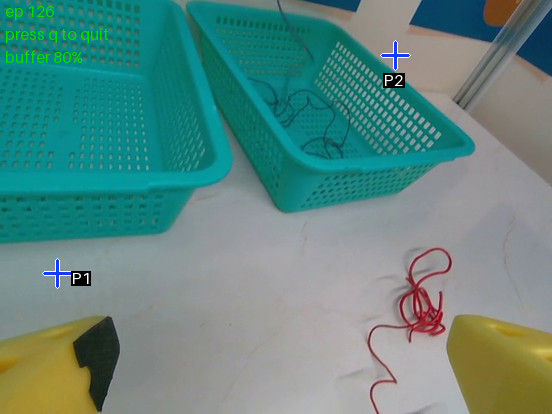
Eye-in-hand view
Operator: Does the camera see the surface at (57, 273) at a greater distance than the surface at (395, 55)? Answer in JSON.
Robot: {"value": false}
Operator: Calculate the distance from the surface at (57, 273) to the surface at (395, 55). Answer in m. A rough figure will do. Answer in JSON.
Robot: {"value_m": 0.68}
